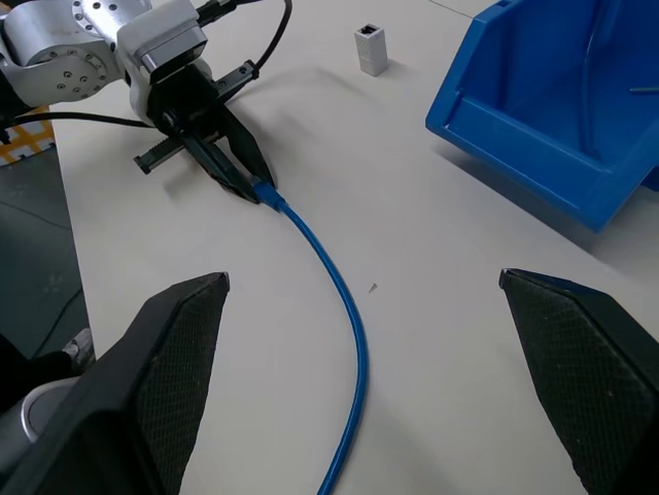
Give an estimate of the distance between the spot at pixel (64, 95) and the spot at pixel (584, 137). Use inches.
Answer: around 14.7 in
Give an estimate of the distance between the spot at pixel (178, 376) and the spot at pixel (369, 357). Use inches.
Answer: around 6.1 in
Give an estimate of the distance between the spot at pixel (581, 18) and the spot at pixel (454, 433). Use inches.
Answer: around 10.2 in
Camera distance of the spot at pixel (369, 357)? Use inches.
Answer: around 8.3 in
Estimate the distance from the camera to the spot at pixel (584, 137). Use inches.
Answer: around 10.0 in
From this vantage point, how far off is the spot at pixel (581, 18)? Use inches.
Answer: around 9.9 in
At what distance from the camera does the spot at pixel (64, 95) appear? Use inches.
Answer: around 12.2 in
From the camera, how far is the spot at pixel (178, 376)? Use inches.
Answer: around 2.8 in
